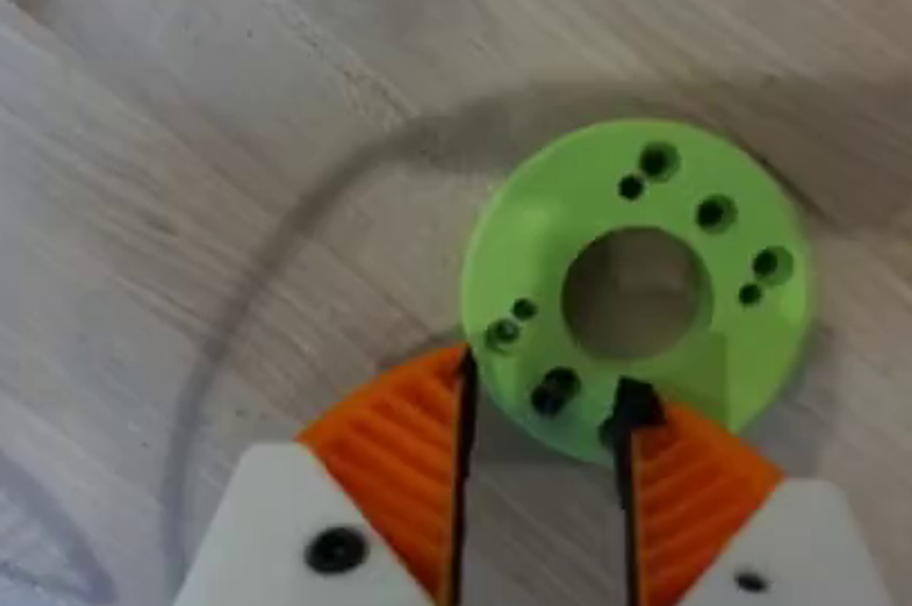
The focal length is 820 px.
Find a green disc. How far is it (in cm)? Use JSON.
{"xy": [749, 335], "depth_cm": 20.5}
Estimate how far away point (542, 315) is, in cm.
20.5
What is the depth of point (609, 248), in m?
0.22
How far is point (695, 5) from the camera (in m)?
0.21
